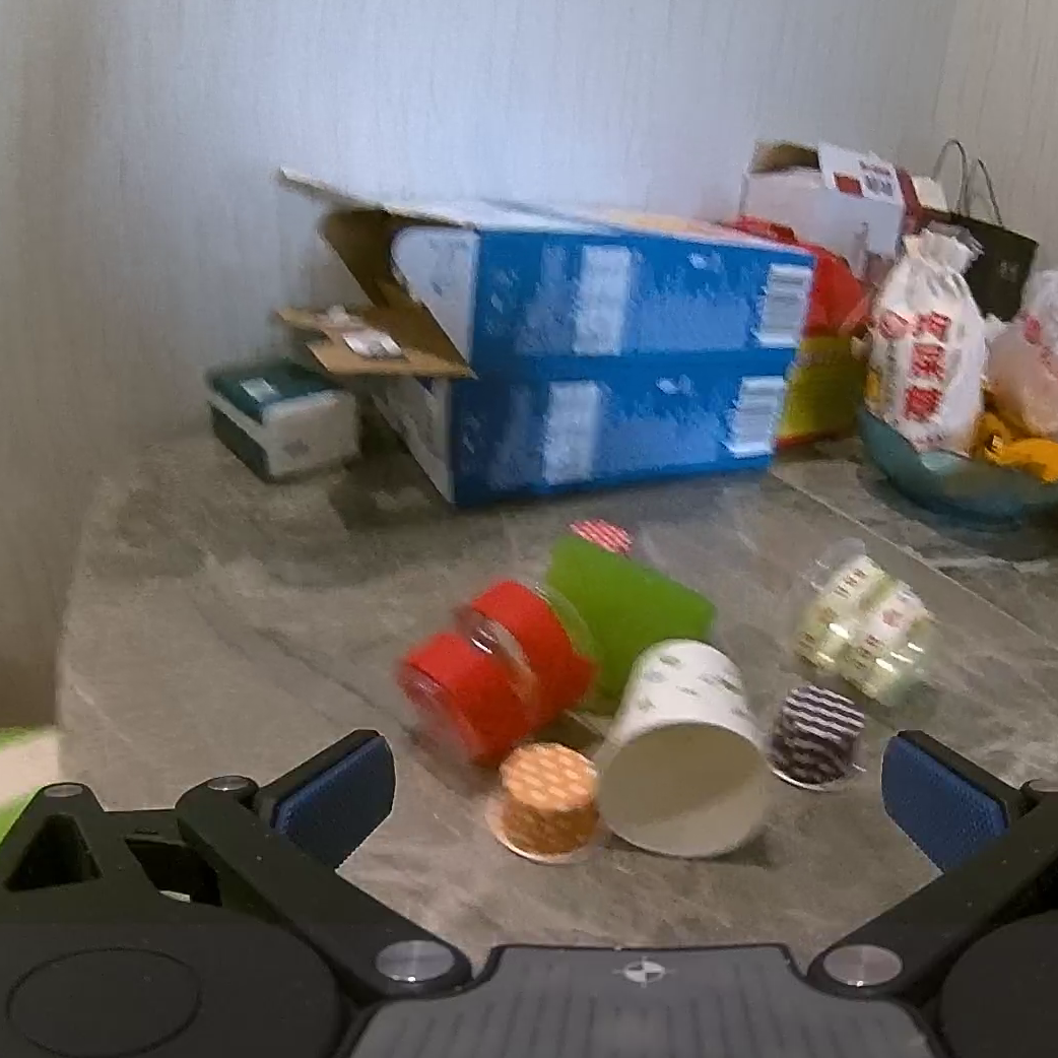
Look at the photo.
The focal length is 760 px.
- Which side of the image would the teal bowl near (961, 487) move toward on its way to the white paper cup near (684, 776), the left or the right?
- left
- When the teal bowl near (961, 487) is moved to the white paper cup, is the motion up or down in the image?
- down
- Estimate the width of the white paper cup: is it above 10cm? (yes/no)
- no
- What depth direction, closer to the camera or farther from it, takes the white paper cup to the teal bowl near (961, 487)?
- farther
